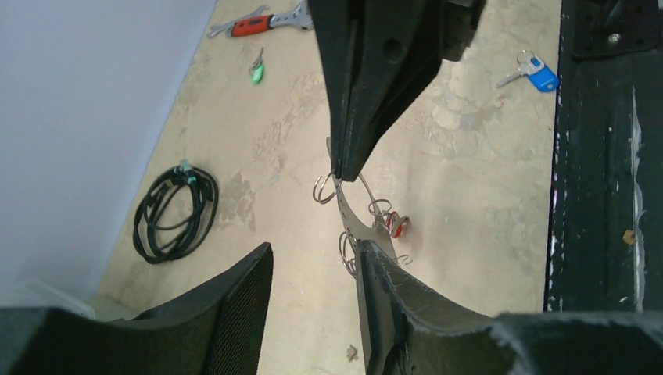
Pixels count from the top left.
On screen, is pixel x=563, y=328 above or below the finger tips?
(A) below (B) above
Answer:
A
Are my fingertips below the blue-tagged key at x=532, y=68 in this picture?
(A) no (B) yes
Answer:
B
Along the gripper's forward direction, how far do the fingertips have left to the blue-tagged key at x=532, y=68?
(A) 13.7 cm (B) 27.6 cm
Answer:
B
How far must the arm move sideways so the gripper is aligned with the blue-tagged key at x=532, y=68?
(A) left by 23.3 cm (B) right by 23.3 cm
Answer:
B
